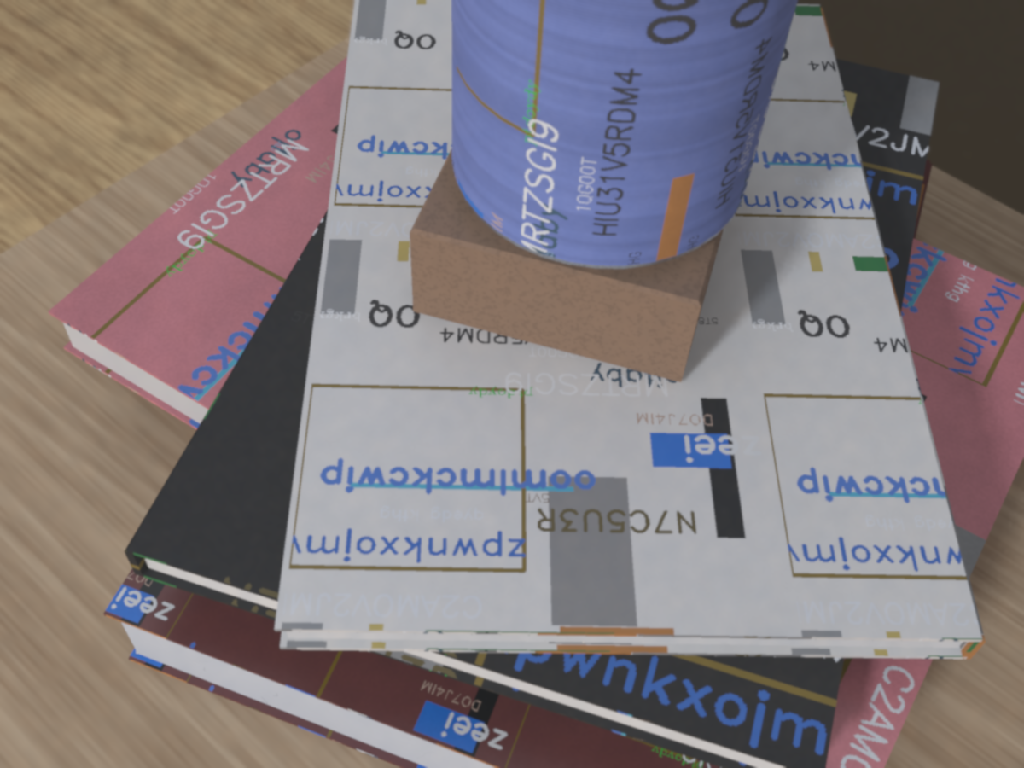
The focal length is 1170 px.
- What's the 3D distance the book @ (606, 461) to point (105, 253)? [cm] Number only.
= 19.5
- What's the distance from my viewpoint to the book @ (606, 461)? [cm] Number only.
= 25.3
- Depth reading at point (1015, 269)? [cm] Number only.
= 37.8
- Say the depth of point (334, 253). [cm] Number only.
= 28.5
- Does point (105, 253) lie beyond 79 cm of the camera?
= No.
